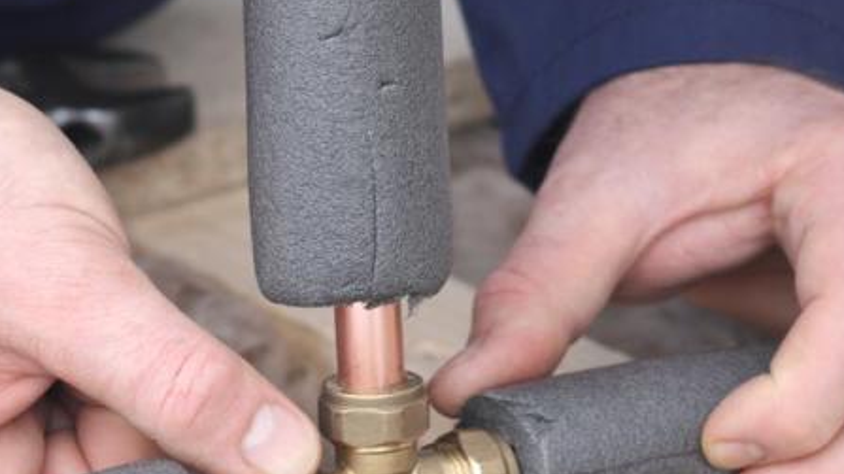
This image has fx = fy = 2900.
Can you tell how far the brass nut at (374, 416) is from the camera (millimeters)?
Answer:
635 mm
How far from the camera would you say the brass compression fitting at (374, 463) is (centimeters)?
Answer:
63.8 cm
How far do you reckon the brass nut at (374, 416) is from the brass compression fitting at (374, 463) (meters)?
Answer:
0.011 m
